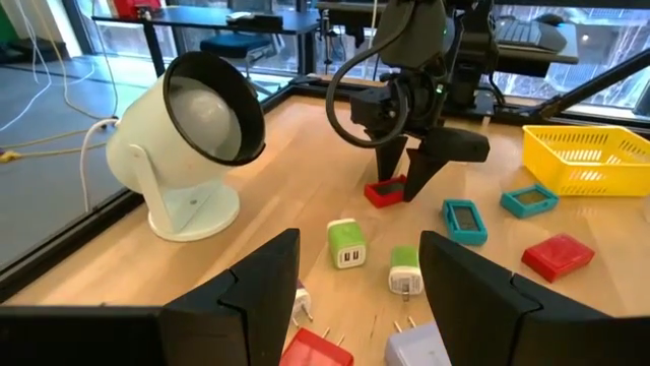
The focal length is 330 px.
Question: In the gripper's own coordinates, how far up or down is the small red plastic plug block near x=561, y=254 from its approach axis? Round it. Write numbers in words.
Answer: twelve centimetres down

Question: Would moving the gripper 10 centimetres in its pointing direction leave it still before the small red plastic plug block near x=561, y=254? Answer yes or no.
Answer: yes

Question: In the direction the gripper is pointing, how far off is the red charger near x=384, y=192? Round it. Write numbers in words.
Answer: twenty-nine centimetres

